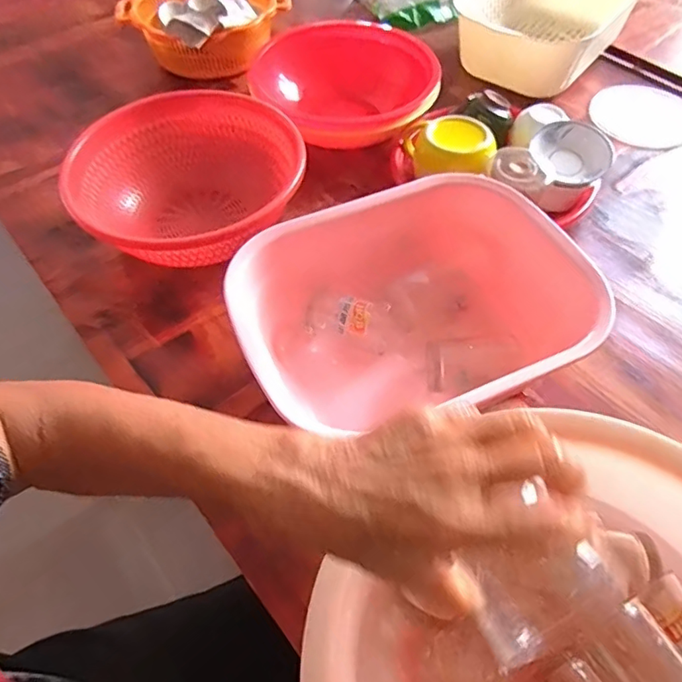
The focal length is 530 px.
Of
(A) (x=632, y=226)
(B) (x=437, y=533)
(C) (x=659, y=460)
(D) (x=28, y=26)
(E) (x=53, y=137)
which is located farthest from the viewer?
(D) (x=28, y=26)

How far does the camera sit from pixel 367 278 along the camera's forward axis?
0.57 metres

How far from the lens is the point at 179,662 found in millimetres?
506

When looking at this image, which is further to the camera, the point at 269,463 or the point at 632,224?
the point at 632,224

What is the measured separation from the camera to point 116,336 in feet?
1.88

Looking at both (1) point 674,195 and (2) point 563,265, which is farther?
(1) point 674,195

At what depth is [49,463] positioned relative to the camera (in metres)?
0.29

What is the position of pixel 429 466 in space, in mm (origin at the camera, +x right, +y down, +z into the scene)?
(40, 57, 242)

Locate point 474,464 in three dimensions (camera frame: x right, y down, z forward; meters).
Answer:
(0.060, 0.055, 0.240)

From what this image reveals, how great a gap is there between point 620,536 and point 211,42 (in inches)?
31.35

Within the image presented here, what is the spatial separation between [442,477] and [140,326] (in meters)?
0.43

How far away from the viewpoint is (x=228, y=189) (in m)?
0.69

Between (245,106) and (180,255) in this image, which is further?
(245,106)

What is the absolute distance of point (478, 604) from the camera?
27.5 cm

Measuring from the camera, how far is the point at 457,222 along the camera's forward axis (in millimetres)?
545

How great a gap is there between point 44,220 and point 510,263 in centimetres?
55.8

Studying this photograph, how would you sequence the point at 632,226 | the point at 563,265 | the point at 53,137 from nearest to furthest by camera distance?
the point at 563,265
the point at 632,226
the point at 53,137

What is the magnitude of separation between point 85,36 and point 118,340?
0.67 m

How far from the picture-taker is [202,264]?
0.59 m

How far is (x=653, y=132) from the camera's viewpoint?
0.76 metres

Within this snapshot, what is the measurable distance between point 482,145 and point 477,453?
0.48 m

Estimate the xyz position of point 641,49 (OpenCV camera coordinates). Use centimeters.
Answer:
(49.2, -47.7, 87.4)

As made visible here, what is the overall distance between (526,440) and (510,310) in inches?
13.73
